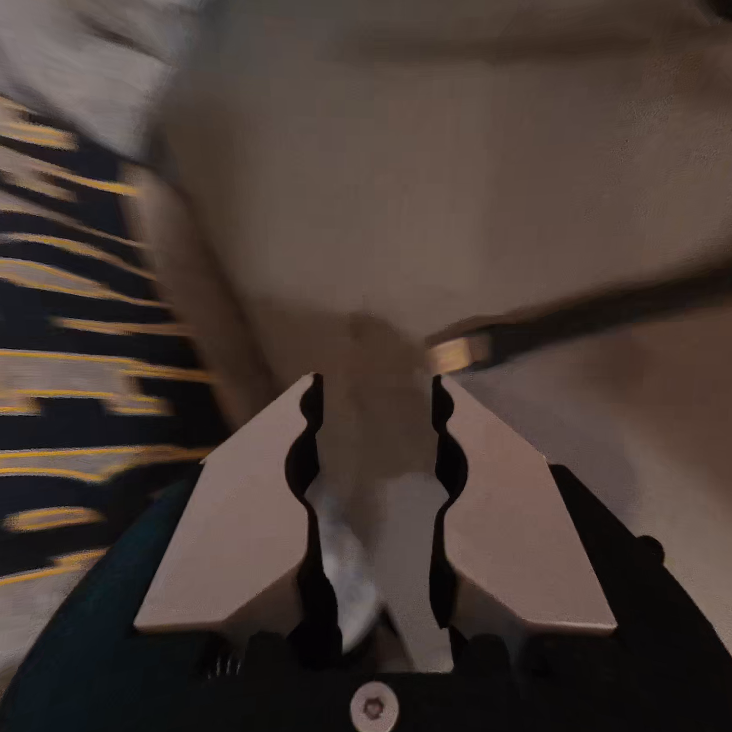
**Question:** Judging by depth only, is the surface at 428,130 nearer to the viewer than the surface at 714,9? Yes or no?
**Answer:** no

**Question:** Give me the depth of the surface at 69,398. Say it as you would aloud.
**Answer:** one hundred eighty-one millimetres

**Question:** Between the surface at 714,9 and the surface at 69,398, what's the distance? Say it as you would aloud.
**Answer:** two hundred fifty-nine millimetres

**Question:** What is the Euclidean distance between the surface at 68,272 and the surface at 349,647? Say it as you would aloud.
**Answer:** two hundred twenty-three millimetres

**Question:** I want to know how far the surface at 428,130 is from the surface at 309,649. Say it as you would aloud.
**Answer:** two hundred fourteen millimetres

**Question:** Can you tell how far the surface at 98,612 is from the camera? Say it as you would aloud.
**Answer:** sixty-two millimetres

